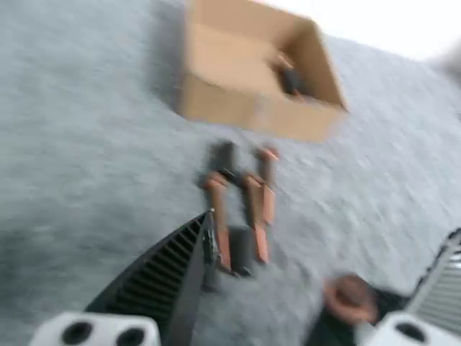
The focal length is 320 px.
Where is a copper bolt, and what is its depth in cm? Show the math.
Pixel: (253, 183)
Opposite edges: (252, 175), (259, 259)
Size in pixels = √((259 - 252)² + (259 - 175)²) = 84 px
Physical size ≈ 7.4 cm
Depth = focal length · physical size / size in pixels = 320 · 7.4 / 84 = 28.2 cm
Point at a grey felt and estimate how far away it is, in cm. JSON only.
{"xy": [101, 167], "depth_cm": 25.2}
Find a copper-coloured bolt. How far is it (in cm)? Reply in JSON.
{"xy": [269, 154], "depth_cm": 31.3}
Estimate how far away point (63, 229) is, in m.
0.218
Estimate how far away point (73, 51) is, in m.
0.312
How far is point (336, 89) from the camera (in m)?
0.373
